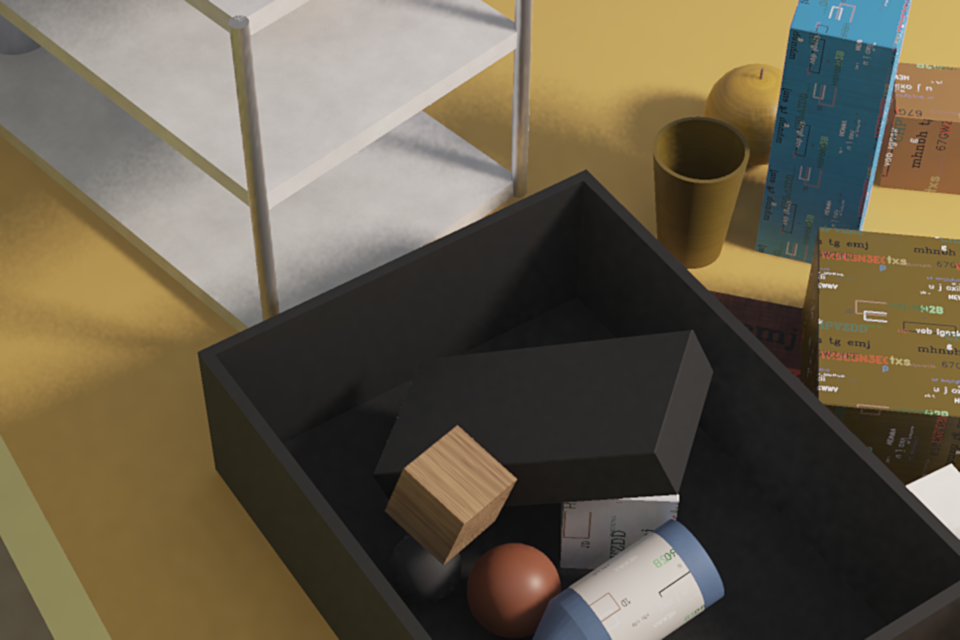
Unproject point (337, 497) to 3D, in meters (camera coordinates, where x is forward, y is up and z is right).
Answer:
(1.316, -0.117, -0.094)

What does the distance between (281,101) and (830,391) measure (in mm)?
413

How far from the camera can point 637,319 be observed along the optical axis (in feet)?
4.49

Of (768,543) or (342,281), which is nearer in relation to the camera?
(768,543)

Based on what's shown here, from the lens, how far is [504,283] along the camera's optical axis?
1375mm

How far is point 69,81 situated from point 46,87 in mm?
19

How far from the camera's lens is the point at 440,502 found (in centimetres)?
115.8

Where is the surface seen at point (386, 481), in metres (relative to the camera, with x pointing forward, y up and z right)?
(1.254, -0.102, -0.059)

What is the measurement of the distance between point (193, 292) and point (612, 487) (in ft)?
1.30

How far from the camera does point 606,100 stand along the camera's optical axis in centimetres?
158.5

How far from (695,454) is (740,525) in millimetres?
64

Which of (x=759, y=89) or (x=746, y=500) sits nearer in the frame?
(x=746, y=500)

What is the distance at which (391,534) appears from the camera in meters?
1.30

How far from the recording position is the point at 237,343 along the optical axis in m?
1.25

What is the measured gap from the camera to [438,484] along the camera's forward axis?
3.820 feet

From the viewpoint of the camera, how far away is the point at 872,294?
131.7 centimetres
